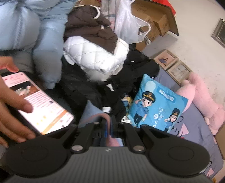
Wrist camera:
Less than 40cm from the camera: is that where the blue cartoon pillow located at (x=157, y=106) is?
Nope
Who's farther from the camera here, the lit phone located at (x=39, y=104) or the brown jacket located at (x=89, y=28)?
The brown jacket
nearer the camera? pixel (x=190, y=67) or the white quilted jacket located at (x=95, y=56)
The white quilted jacket located at (x=95, y=56)
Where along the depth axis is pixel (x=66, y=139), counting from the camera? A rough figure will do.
Around 7cm
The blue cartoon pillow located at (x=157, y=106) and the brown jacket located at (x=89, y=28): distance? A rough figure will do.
Around 62cm
